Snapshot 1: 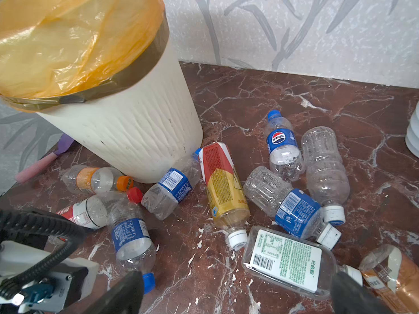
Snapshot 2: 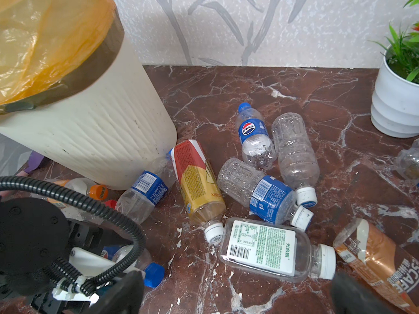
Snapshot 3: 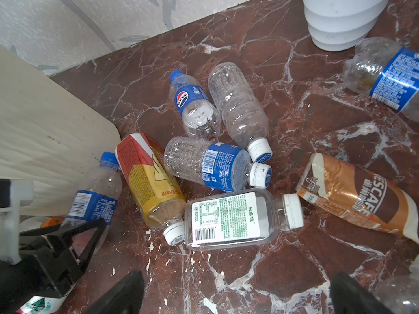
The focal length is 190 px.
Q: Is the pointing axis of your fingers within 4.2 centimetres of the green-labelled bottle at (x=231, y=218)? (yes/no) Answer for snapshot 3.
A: No.
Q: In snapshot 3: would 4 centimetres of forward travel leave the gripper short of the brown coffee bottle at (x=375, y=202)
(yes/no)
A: Yes.
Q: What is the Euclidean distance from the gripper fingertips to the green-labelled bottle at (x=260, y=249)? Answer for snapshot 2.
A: 19.1 centimetres.
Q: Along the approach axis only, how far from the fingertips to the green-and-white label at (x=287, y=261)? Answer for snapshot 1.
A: 12.7 centimetres.
